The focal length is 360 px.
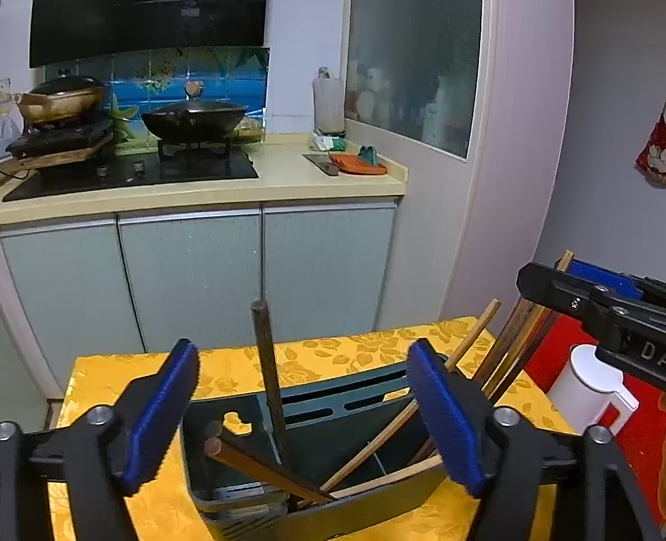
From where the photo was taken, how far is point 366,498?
0.22 metres

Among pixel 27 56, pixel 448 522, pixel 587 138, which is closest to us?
pixel 448 522

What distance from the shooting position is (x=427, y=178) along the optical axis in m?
0.85

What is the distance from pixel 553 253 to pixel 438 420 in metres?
2.32

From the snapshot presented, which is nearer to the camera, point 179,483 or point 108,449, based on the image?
point 108,449

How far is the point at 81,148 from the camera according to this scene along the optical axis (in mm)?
727

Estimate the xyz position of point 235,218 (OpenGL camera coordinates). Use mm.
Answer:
(-236, 126, -840)

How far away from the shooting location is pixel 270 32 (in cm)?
109.2

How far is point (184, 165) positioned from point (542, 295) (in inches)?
38.87

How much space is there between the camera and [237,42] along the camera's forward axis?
976 mm

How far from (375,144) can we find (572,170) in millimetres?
1458

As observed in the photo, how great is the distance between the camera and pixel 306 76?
122.7 cm

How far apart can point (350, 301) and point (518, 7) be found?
0.94 m

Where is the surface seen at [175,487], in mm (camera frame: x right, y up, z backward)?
(-155, -226, -291)

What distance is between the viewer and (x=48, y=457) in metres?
0.06

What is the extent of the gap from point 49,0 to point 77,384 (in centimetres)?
122.2

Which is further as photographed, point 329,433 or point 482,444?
point 329,433

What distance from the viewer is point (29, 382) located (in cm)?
80.6

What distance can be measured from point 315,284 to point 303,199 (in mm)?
260

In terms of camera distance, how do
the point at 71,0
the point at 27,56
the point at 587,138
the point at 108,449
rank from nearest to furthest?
the point at 108,449
the point at 71,0
the point at 27,56
the point at 587,138

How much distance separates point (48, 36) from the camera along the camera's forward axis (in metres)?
0.69

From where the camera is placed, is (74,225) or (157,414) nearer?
(157,414)

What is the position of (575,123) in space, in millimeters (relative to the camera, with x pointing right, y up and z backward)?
(1460, 837, -1609)
